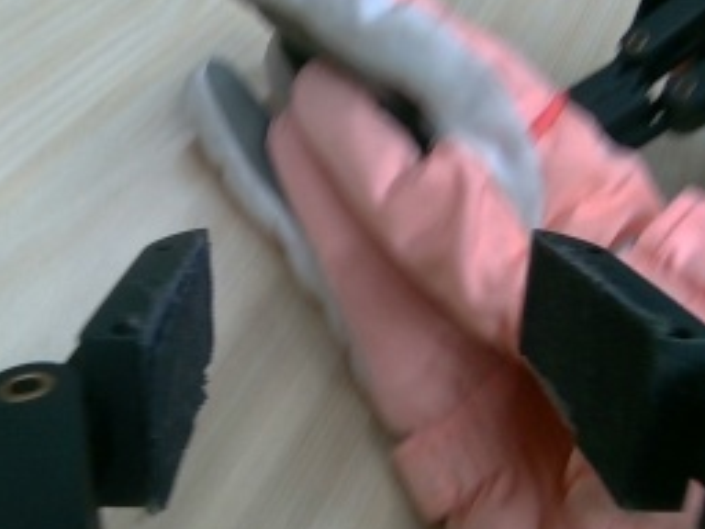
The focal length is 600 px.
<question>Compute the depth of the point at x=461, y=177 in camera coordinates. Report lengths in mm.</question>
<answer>That's 159 mm.</answer>
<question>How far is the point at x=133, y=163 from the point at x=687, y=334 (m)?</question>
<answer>Roughly 0.184 m.</answer>
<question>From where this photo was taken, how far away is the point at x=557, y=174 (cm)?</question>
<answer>Roughly 17.4 cm from the viewpoint.</answer>
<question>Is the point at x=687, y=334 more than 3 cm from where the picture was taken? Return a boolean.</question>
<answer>true</answer>
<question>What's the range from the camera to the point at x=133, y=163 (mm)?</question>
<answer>Maybe 208 mm.</answer>
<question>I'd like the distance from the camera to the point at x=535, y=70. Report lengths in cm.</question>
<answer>I'd say 29.7 cm.</answer>
